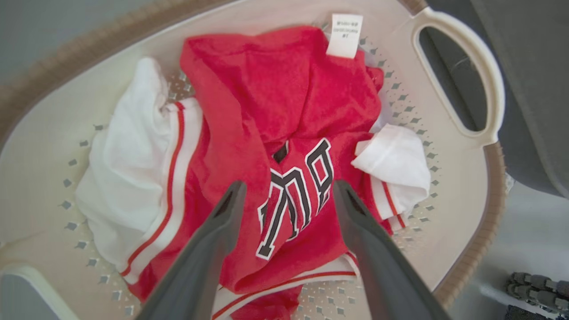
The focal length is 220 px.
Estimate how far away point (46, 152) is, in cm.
11.6
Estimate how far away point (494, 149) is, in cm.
15.9
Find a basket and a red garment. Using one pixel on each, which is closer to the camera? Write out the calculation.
Basket: at (58, 102), depth ≈ 11.0 cm
Red garment: at (287, 96), depth ≈ 15.5 cm
Comparison: 11.0 < 15.5
Closer to the camera: basket
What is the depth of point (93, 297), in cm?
11.7
